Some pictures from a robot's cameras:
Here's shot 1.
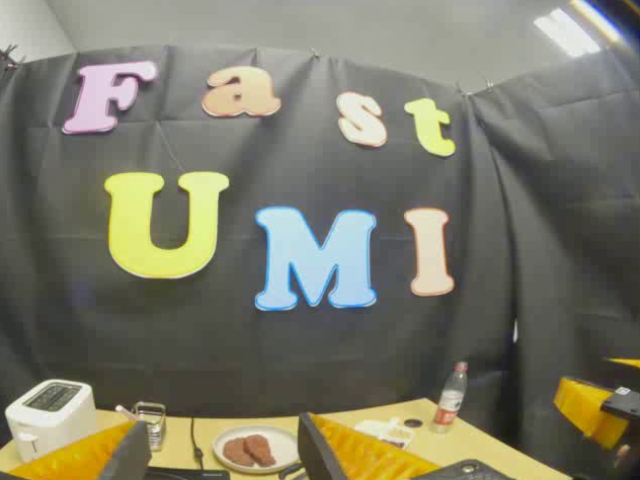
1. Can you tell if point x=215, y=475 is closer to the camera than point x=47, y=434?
no
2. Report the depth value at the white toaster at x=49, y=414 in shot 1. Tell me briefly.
It's 35 cm away.
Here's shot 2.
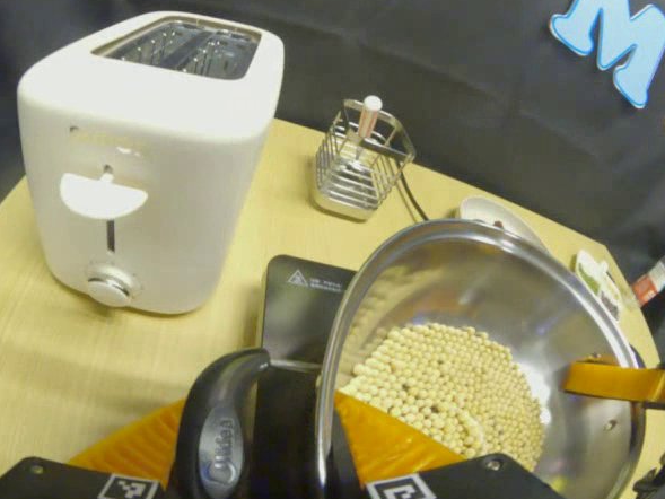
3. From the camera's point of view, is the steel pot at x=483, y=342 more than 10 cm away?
yes
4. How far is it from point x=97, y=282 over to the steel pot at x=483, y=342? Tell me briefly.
About 27 cm apart.
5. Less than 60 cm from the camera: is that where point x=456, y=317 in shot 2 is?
yes
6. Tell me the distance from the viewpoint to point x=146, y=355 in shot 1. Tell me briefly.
76 cm, roughly.
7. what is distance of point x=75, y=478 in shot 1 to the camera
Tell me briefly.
6 cm.
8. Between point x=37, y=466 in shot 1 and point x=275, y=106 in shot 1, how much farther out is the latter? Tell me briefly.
It's 92 cm deeper.
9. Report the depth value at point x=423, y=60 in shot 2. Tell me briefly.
It's 47 cm away.
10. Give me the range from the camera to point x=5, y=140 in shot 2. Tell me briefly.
The camera is 43 cm from point x=5, y=140 in shot 2.
